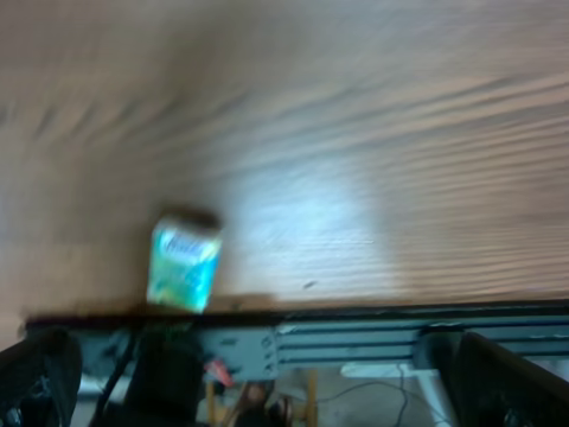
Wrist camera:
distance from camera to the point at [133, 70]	25.5 cm.
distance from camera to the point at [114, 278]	34.8 cm.
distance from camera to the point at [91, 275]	34.6 cm.
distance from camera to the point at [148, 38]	24.5 cm.
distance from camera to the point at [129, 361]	32.2 cm.
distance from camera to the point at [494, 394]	8.1 cm.
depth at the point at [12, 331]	38.5 cm.
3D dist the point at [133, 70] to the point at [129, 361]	23.6 cm.
